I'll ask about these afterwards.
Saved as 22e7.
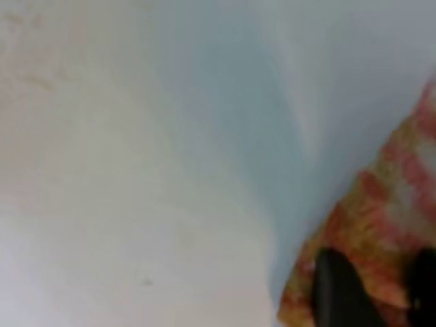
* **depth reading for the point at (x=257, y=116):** 13 centimeters.
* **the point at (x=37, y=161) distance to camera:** 14 centimeters.
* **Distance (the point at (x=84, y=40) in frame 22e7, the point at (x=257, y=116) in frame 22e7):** 6 centimeters.
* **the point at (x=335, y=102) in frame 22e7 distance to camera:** 13 centimeters.
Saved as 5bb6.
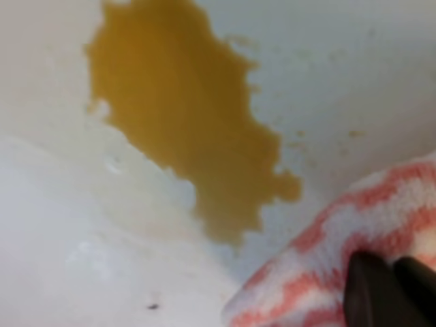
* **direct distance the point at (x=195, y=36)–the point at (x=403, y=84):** 8 centimeters.
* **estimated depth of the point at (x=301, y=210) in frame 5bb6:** 18 centimeters.
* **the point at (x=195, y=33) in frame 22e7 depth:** 13 centimeters.
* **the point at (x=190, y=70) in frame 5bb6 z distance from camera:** 17 centimeters.
